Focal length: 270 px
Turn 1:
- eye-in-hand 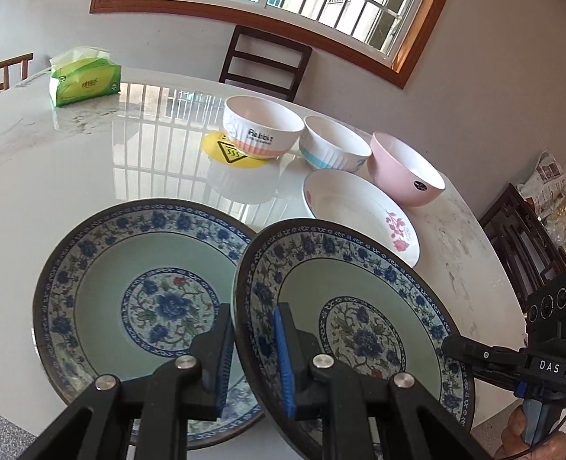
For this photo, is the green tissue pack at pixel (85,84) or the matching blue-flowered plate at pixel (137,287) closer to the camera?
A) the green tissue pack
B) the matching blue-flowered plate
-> B)
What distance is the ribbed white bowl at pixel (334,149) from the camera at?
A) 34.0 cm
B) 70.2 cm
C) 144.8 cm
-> A)
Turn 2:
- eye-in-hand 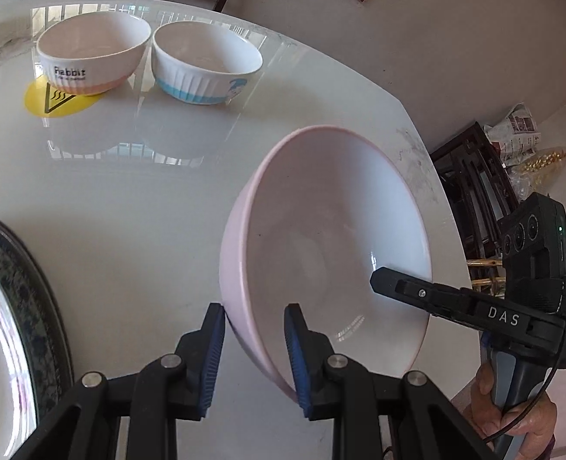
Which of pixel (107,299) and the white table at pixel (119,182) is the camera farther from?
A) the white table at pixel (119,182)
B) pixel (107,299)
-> A)
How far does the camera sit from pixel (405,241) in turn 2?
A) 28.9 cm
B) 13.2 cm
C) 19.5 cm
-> C)
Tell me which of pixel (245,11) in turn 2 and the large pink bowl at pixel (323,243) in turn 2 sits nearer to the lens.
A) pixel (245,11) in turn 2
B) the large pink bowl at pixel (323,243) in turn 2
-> B)
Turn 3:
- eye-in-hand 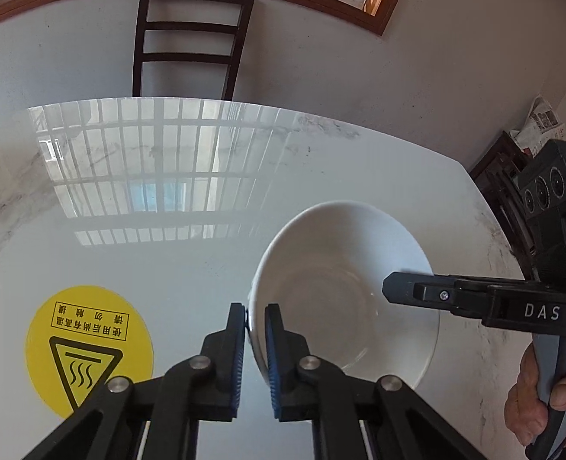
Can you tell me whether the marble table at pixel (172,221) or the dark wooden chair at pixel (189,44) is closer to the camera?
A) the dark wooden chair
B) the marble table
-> B)
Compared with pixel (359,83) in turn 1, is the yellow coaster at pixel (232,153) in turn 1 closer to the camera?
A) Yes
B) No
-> A)
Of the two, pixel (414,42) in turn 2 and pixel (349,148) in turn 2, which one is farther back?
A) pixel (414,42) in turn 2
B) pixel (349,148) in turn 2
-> A)
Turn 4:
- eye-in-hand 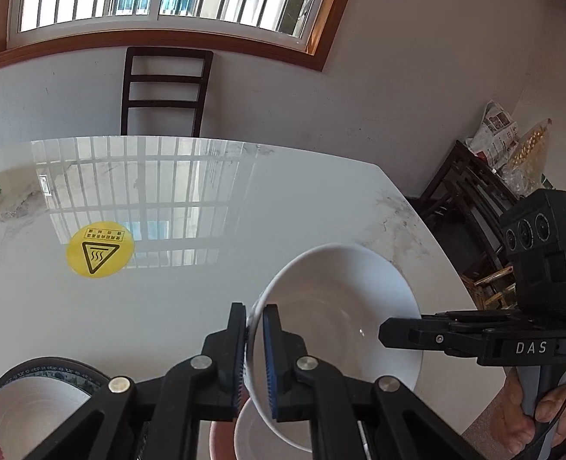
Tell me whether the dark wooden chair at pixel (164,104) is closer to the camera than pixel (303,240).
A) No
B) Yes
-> A)
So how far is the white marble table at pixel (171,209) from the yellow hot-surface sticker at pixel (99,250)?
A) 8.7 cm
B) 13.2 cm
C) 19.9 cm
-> B)
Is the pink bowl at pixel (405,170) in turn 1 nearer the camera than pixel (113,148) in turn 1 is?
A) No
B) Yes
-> A)
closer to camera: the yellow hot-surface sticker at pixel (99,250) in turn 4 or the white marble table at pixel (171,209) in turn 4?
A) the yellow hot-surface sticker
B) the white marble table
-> A)
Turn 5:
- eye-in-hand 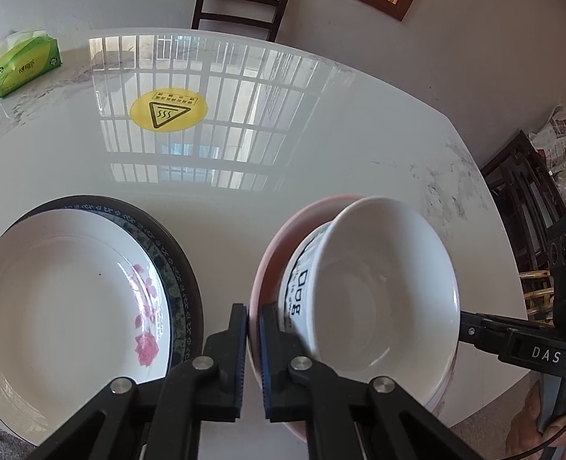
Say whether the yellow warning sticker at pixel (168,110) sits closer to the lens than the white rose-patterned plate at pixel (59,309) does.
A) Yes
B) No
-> B)
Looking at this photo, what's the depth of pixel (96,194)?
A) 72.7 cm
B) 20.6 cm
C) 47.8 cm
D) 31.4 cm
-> B)
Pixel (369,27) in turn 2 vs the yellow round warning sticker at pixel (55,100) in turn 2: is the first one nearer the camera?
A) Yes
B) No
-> B)
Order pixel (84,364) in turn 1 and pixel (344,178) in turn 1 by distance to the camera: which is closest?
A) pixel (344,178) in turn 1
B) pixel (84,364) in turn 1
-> B)
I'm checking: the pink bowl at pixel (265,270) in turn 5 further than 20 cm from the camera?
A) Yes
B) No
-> B)
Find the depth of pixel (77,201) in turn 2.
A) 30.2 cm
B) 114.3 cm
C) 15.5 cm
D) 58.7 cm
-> C)
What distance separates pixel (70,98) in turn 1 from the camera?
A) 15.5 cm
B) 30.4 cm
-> B)
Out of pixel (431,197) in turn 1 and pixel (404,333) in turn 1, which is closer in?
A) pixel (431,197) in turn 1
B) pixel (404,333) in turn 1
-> B)
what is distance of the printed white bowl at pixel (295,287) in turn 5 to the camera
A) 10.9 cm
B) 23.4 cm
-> A)
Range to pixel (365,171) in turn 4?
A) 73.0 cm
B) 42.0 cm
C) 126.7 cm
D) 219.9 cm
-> A)
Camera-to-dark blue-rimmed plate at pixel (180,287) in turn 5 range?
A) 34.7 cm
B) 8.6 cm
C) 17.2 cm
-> C)
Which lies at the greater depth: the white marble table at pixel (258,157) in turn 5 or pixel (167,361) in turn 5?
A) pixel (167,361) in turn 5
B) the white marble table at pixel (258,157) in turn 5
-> B)
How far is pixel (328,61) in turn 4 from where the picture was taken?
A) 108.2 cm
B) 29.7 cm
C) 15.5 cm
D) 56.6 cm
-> A)
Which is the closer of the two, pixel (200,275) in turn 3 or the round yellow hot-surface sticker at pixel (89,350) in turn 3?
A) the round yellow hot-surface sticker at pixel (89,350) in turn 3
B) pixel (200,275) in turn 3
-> A)
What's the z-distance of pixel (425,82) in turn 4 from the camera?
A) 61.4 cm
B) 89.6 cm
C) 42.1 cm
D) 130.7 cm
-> D)
